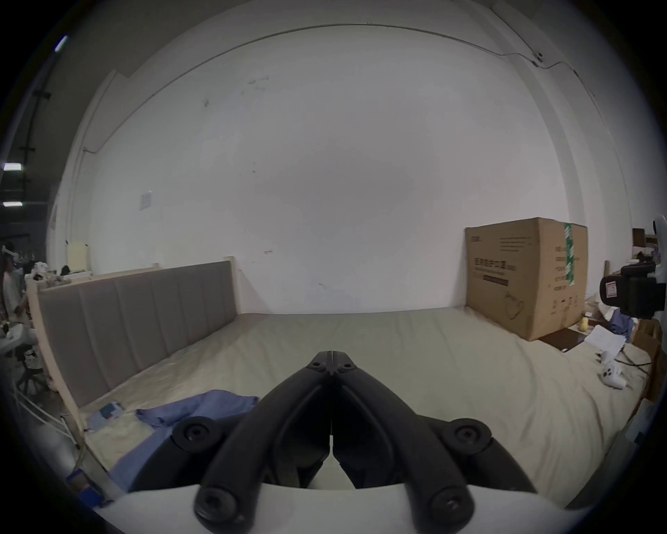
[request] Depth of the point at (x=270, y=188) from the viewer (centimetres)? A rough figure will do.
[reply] 115 centimetres.
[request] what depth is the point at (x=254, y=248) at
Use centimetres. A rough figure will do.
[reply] 120 centimetres.
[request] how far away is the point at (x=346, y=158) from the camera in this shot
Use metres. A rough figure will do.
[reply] 1.09 metres.
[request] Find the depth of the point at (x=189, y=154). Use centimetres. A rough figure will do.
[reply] 117 centimetres.
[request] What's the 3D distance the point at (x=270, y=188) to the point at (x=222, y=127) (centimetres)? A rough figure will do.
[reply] 75 centimetres.
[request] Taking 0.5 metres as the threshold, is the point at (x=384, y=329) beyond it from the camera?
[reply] Yes.
